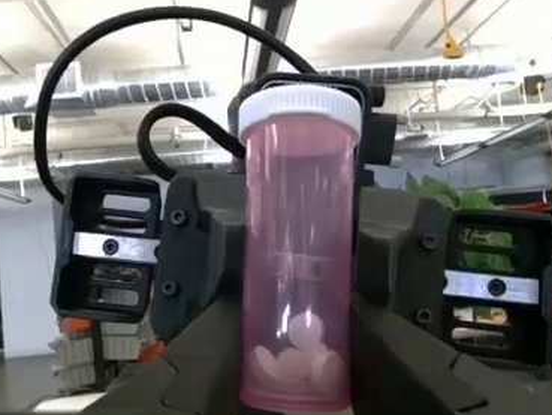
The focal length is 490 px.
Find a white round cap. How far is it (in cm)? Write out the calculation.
Pixel: (296, 98)
Edges: (238, 114), (361, 112)
Apparent size = sqrt((361 - 238)**2 + (114 - 112)**2) = 123 px
Real size ~ 2.6 cm
Distance from the camera = focal length * real size / apparent size = 490 * 2.6 / 123 = 10.4 cm
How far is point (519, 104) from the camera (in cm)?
497.0
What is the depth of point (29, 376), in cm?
474.3
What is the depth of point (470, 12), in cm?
386.0
